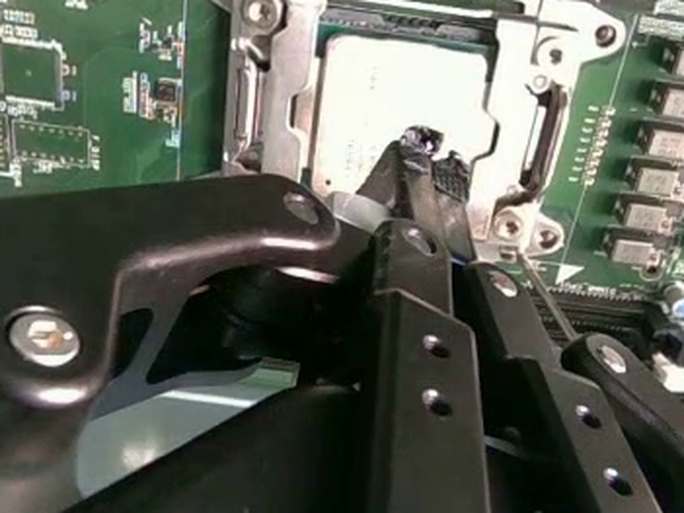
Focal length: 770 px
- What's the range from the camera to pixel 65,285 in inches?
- approximately 3.2 inches
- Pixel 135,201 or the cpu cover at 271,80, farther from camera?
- the cpu cover at 271,80
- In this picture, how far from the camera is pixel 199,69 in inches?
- approximately 7.5 inches
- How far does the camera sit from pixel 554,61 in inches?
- approximately 7.1 inches
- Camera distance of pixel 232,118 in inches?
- approximately 7.5 inches
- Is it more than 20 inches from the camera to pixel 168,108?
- no
